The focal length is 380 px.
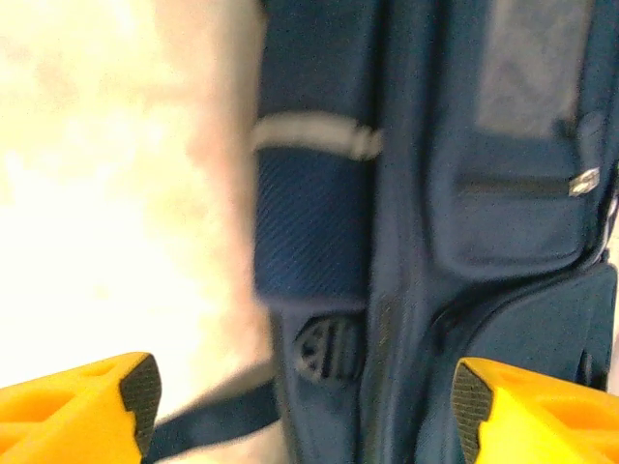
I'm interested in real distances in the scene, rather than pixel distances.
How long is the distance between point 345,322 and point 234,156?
0.102 metres

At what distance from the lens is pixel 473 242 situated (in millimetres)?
180

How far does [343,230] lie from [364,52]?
0.230 feet

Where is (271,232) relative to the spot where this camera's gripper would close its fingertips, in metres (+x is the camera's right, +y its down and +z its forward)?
(-0.014, -0.035, 0.065)

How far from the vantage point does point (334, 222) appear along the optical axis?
0.525 ft

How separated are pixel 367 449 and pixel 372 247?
105mm

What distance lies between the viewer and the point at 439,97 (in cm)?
15.5

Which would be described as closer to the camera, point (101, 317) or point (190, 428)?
point (101, 317)

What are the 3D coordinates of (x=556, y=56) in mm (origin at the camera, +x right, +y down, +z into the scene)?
(131, -92, 195)

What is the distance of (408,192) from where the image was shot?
16.0 cm

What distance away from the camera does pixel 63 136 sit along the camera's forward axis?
6.20 inches

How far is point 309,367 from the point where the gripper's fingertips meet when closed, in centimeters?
8.8

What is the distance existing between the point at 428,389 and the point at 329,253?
3.67 inches

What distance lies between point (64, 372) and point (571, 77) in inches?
10.23

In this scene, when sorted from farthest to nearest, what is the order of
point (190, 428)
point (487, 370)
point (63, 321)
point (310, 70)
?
point (190, 428), point (63, 321), point (310, 70), point (487, 370)

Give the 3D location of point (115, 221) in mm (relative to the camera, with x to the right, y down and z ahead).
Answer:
(-86, -6, 174)

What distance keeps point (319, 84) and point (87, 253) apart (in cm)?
12.5

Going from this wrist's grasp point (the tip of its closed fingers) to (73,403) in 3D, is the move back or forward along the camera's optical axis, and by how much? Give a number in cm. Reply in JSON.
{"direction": "back", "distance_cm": 2.7}

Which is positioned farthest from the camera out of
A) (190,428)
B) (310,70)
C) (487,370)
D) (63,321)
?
(190,428)

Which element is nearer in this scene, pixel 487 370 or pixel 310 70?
pixel 487 370

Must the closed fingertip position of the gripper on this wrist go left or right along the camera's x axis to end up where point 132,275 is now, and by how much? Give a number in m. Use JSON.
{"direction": "left", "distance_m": 0.083}

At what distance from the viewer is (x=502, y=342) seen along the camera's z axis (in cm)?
20.7

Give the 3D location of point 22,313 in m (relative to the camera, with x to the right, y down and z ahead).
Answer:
(-0.119, 0.033, 0.160)

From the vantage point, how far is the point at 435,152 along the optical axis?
15.8 cm

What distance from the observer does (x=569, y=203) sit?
225 mm

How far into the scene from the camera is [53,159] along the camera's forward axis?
15.7 cm

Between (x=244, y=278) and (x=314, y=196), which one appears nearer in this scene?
(x=314, y=196)
